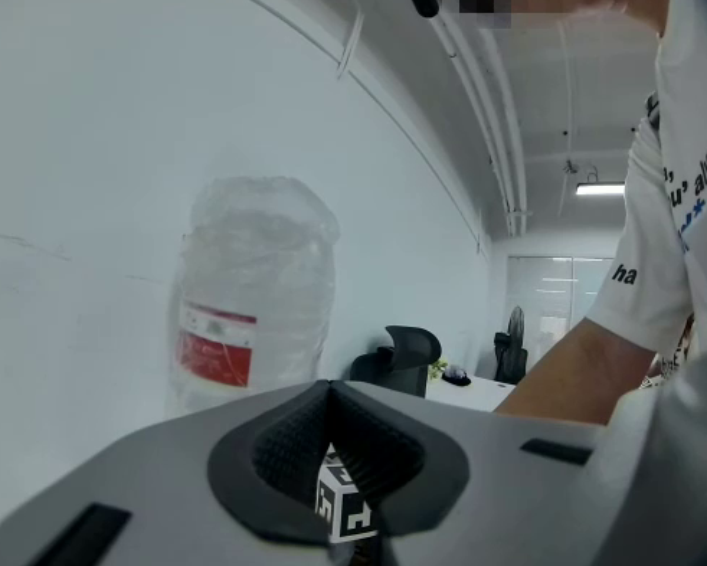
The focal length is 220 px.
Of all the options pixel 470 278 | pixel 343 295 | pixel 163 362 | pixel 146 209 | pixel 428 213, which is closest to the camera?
pixel 146 209

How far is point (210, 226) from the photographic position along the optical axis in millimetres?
230

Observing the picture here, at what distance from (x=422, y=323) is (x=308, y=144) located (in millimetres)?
1084

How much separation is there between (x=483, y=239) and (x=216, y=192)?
319.3 centimetres

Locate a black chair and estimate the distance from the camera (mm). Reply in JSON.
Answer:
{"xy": [409, 350], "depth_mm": 780}

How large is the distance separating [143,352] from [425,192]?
55.43 inches

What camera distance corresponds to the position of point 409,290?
1.10m

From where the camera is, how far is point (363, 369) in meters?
0.73

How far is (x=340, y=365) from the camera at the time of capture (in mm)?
737

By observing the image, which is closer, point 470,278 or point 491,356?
point 470,278

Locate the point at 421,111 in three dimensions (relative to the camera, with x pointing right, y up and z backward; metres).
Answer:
(0.490, 1.156, -1.232)

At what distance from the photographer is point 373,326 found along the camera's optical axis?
0.87m

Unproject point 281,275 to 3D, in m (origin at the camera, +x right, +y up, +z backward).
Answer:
(-0.089, 0.009, -0.258)

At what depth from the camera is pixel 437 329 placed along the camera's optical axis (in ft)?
4.76

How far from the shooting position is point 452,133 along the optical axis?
1760 mm

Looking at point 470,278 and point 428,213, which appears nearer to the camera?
point 428,213

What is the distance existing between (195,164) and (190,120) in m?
0.11

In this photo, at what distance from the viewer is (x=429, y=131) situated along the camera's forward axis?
4.345 ft
